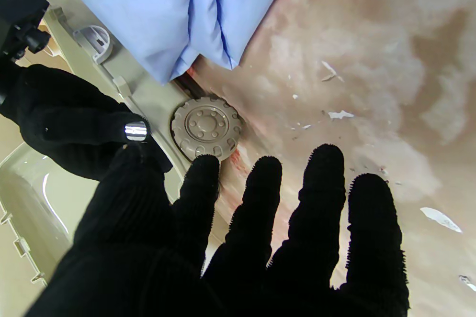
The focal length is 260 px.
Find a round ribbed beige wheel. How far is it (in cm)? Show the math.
Position in the image: (206, 128)
Endpoints: (170, 127), (242, 128)
Apparent size = sqrt((242 - 170)**2 + (128 - 127)**2) = 72 px
Real size ~ 5.8 cm
Depth = focal length * real size / apparent size = 260 * 5.8 / 72 = 20.9 cm
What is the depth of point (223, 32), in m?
0.146
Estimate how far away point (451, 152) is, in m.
0.108
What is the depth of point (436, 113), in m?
0.104
